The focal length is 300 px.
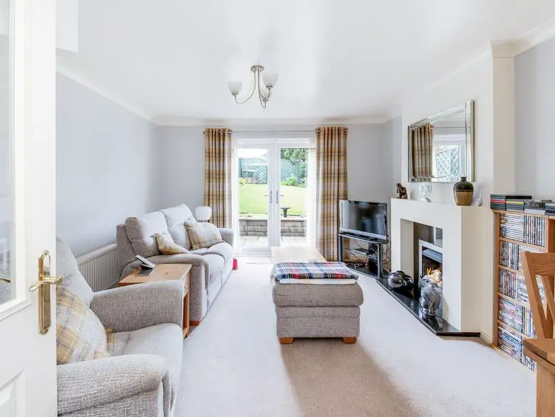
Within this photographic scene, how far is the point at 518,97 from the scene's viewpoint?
255 centimetres

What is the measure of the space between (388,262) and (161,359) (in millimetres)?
4282

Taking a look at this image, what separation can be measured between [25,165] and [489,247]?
10.3 feet

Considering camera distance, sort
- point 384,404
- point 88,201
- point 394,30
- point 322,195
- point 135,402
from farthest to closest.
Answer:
point 322,195, point 88,201, point 394,30, point 384,404, point 135,402

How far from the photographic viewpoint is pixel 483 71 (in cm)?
269

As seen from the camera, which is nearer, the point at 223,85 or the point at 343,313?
the point at 343,313

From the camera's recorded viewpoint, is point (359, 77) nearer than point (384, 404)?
No

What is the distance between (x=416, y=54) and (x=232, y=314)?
297 cm

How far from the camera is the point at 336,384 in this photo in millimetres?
2034

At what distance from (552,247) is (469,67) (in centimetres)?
171

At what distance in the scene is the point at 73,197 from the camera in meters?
2.81

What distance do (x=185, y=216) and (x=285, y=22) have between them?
9.93 ft

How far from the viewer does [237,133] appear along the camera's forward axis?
5198mm

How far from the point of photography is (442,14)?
2.08 m

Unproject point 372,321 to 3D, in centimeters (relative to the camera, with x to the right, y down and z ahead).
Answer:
(90, 108, 301)

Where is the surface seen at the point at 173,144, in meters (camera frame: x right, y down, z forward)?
(-1.85, -1.13, 5.13)

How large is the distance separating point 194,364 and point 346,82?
3152mm

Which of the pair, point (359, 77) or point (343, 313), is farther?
point (359, 77)

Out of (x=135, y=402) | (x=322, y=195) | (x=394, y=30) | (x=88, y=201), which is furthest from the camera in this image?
(x=322, y=195)

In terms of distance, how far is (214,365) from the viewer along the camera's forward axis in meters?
2.19

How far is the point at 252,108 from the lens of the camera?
4352mm

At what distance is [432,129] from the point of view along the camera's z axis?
3414 mm

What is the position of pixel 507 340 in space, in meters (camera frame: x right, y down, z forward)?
(1.77, 1.02, 2.50)
